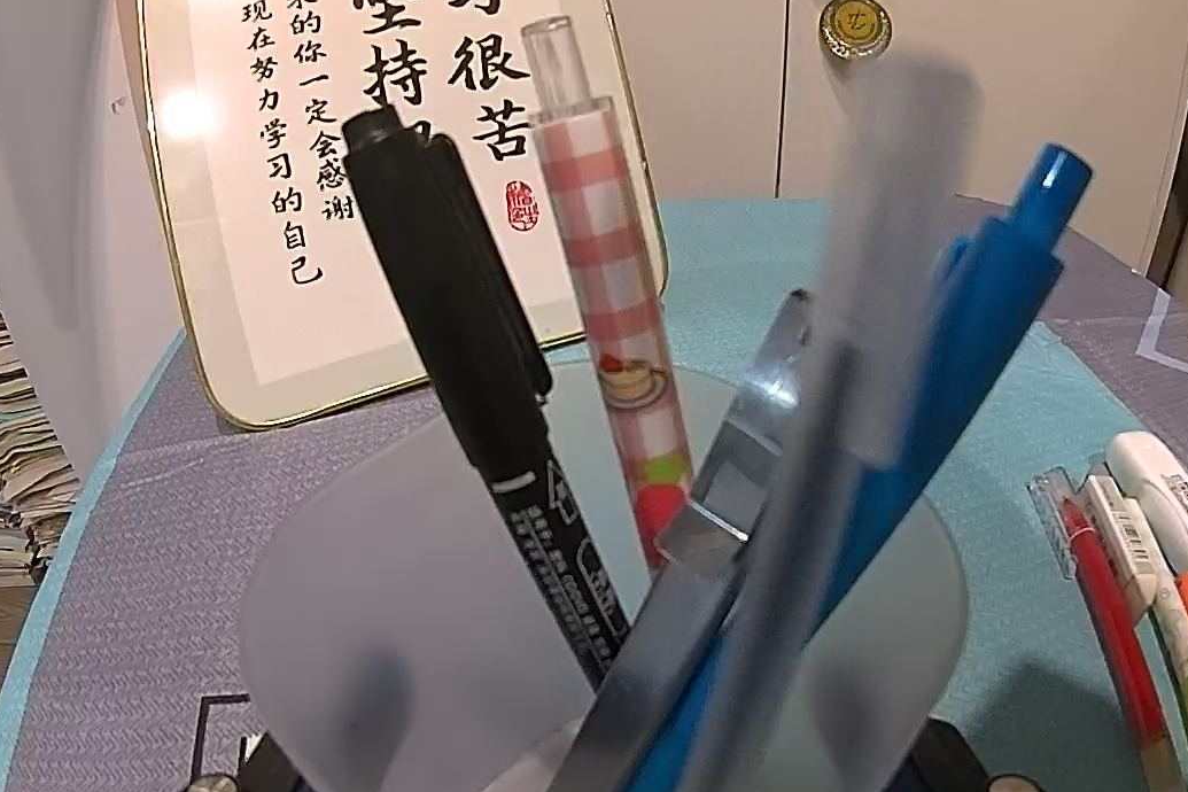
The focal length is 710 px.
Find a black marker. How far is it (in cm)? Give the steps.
Position in the image: (480, 386)
Edges: (445, 414), (549, 371)
Size in pixels = √((549 − 445)² + (414 − 371)²) = 113 px
Real size ≈ 1.4 cm
Distance = focal length × real size ÷ size in pixels = 710 × 1.4 ÷ 113 = 8.8 cm
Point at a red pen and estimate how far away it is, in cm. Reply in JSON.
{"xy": [1117, 626], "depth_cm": 15.9}
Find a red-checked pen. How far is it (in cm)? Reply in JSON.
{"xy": [611, 293], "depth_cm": 8.2}
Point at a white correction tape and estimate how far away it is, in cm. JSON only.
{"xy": [1173, 511], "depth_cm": 18.0}
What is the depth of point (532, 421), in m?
0.085
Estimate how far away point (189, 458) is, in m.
0.227
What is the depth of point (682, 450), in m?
0.094
